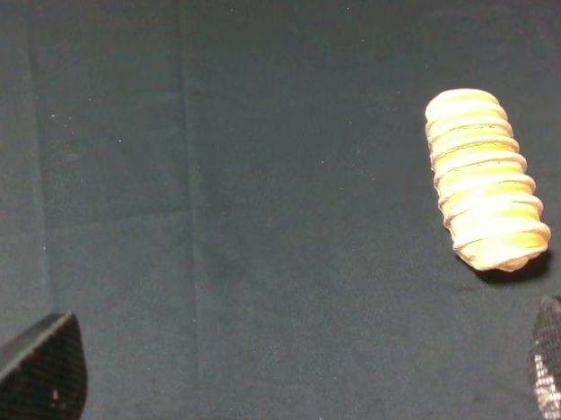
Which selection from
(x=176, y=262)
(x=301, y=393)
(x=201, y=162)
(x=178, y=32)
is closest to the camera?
(x=301, y=393)

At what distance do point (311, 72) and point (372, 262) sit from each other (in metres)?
0.182

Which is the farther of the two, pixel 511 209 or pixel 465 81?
pixel 465 81

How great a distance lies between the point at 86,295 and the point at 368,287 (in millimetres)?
190

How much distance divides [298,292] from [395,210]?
9.7cm

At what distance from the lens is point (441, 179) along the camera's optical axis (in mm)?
383

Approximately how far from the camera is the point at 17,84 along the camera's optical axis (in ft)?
1.506

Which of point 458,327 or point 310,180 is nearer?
point 458,327

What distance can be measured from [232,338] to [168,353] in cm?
4.1

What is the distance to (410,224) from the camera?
0.395 m

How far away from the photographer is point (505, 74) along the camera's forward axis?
46.6cm

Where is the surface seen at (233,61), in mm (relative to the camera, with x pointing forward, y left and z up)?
(474, 41, 129)

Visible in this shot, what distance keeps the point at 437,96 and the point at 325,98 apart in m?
0.092

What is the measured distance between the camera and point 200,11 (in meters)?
0.505

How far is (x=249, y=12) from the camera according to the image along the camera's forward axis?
504mm

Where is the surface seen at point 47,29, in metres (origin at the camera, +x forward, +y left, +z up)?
(0.491, 0.208, 0.162)

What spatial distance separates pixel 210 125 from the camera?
439mm

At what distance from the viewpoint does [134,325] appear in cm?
35.8

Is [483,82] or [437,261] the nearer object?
[437,261]

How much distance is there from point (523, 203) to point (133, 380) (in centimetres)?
27.1

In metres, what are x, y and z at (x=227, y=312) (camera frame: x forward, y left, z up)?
(0.363, 0.035, -0.068)

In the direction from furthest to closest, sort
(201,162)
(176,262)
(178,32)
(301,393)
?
(178,32) → (201,162) → (176,262) → (301,393)

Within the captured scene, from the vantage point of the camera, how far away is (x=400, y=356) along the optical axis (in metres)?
0.349
